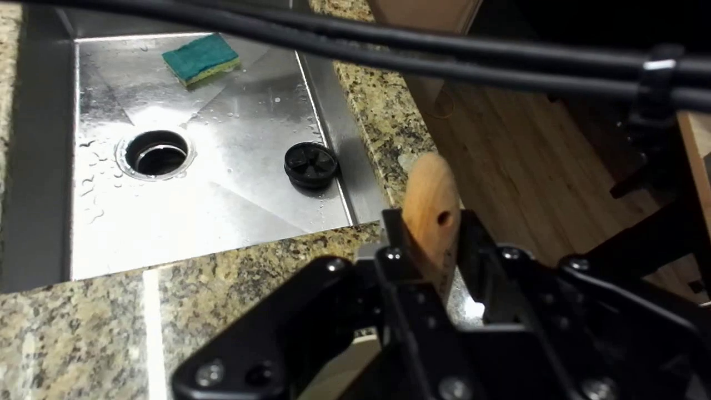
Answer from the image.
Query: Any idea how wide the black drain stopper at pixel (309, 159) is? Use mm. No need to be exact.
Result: 84
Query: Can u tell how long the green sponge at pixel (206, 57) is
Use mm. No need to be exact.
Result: 112
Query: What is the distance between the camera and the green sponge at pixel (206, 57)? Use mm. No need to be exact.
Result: 724
